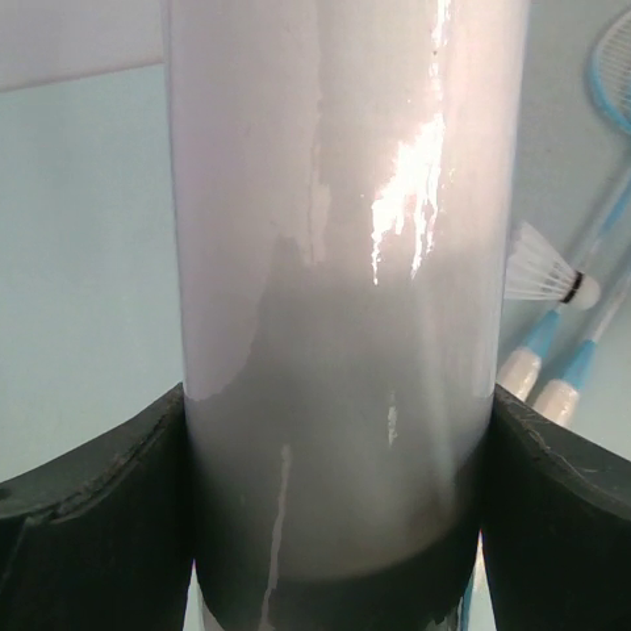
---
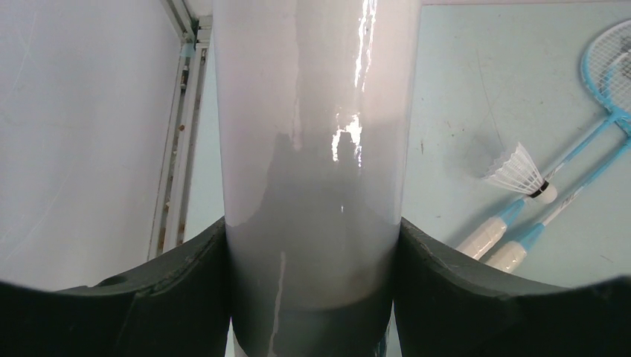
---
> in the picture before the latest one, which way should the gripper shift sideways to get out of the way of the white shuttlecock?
left
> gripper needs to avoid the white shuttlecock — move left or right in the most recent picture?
left
